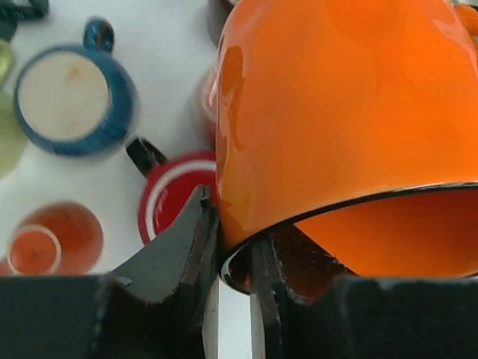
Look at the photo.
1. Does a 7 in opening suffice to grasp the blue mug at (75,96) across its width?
Yes.
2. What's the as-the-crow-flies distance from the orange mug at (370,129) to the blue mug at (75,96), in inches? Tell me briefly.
Looks like 10.0 in.
